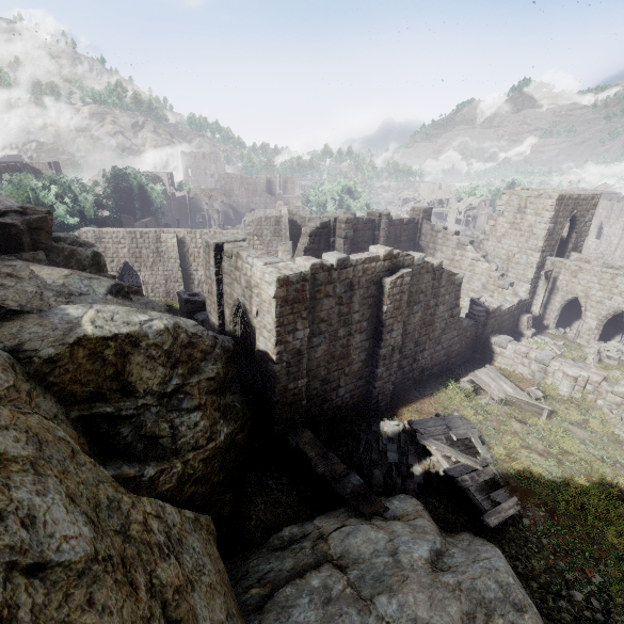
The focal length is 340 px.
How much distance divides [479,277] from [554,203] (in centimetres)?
717

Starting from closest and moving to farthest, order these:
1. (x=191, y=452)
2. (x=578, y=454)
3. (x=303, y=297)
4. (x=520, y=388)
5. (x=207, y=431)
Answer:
(x=191, y=452), (x=207, y=431), (x=303, y=297), (x=578, y=454), (x=520, y=388)

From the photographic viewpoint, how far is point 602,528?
33.4ft

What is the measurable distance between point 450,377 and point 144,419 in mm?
16214

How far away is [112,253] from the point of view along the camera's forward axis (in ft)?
99.1

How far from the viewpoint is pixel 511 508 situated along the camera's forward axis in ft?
35.3

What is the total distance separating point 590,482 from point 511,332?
13128mm

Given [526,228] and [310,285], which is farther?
[526,228]

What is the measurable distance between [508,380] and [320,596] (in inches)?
568

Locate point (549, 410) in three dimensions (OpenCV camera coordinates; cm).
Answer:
(1081, 447, 1529)

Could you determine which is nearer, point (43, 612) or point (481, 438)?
point (43, 612)

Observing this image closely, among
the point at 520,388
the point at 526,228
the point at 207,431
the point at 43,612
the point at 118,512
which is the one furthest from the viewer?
the point at 526,228

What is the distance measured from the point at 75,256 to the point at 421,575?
59.0 feet

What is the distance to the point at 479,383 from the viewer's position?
675 inches

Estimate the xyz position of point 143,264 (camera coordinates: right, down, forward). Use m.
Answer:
(-15.05, -4.27, 30.78)

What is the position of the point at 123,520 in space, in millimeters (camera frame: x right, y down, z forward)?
(-2765, 3049, 4959)

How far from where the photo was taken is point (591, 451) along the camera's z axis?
13333mm

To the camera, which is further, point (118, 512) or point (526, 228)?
point (526, 228)

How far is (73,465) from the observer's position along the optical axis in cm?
481

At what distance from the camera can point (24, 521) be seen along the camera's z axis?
3.53m

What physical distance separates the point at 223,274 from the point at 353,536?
401 inches

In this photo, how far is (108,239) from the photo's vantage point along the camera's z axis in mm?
29714

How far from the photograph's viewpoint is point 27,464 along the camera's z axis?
408 cm
